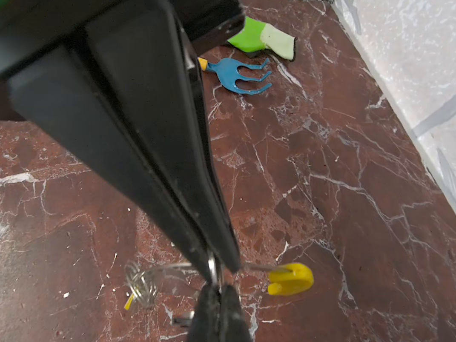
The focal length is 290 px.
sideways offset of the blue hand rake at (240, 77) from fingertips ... 5.0 centimetres to the right
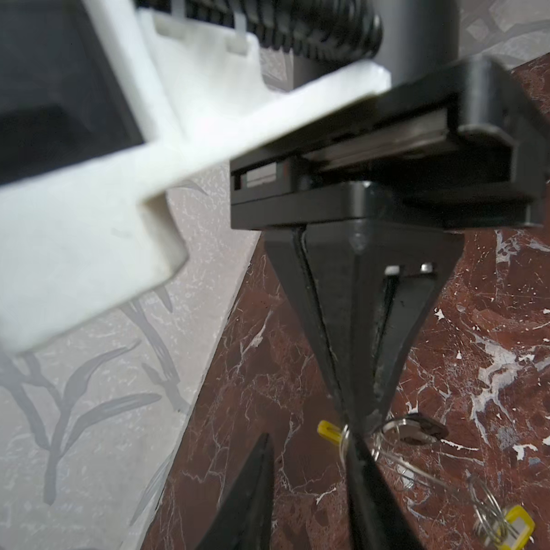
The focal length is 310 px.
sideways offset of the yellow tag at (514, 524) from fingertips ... 15.7 centimetres to the right
